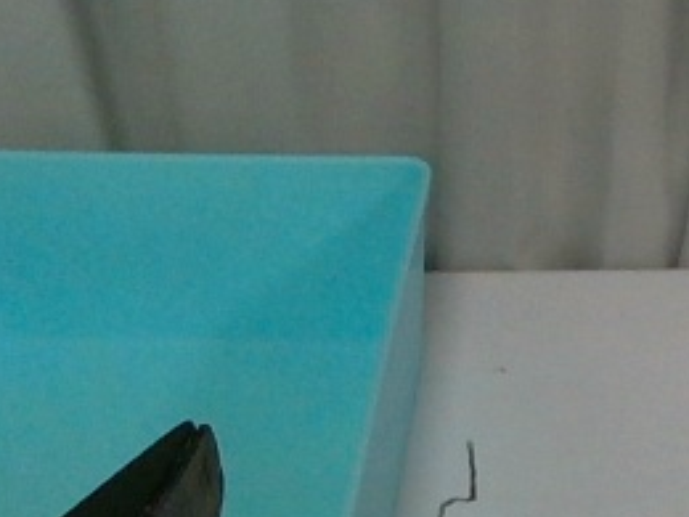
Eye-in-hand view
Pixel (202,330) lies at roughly fifty-two centimetres from the camera.
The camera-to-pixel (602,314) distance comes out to fifty-two centimetres.
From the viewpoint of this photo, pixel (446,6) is forty-five centimetres away.
